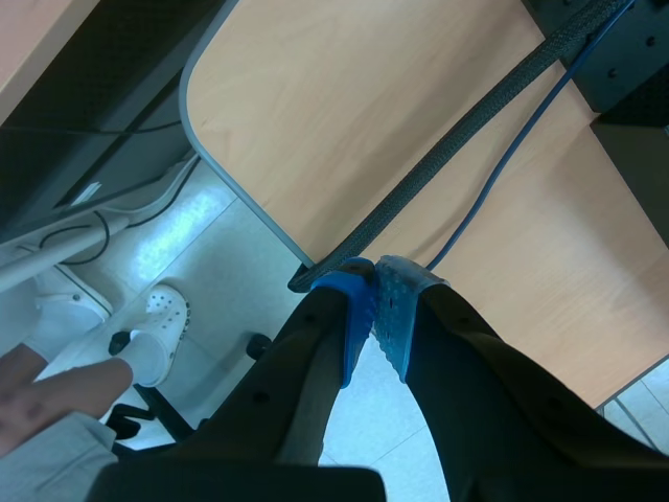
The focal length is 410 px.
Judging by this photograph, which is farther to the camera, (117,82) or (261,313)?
(261,313)

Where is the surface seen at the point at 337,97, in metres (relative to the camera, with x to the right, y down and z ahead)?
(0.000, -0.118, 0.299)

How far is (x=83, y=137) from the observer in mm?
474

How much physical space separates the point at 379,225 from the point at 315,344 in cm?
22.5

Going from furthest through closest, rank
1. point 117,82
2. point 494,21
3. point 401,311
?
point 117,82 > point 494,21 > point 401,311

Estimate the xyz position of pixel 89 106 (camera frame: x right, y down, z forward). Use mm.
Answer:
(-268, -166, 439)

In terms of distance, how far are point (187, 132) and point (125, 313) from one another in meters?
0.990

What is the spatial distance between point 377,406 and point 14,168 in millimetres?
1097

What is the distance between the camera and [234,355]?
1.186m

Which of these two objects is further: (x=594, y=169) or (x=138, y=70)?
(x=138, y=70)

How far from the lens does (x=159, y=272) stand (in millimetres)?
1104

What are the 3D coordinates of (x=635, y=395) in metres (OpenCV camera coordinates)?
(0.861, 0.394, 1.176)

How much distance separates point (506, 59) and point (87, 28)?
1.193 feet

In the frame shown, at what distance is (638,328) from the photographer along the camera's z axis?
1.188 feet

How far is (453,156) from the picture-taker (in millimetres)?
287

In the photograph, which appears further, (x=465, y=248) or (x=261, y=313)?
(x=261, y=313)

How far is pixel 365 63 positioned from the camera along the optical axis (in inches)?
11.47

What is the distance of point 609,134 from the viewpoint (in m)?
0.289

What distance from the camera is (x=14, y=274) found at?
0.748 m

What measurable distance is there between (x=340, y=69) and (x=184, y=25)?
254mm

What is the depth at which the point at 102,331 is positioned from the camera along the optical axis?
1.162m

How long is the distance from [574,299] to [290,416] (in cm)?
35.7

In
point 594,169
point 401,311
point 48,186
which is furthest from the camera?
point 48,186
